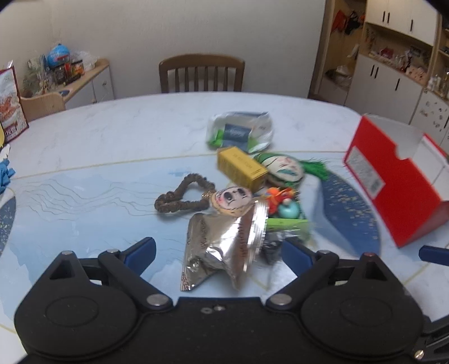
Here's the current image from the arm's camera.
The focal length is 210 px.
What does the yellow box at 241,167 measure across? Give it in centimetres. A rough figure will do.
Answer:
Around 4 cm.
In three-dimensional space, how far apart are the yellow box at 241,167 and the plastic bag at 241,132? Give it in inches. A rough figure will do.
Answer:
Around 4 in.
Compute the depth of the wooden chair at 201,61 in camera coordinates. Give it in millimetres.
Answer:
Around 932 mm.
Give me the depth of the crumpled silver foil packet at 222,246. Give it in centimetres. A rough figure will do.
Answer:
Around 13 cm.
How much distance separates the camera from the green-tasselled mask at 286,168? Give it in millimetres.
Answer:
Around 269 mm.
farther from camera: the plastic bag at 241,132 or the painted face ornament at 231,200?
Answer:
The plastic bag.
